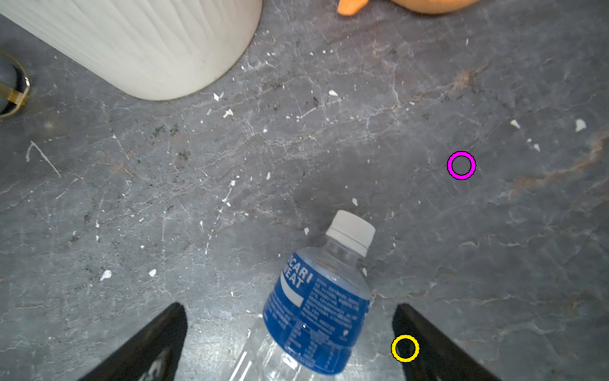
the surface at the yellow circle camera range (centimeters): 8.5
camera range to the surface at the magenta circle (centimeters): 18.6
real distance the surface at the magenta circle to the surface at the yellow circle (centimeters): 16.6
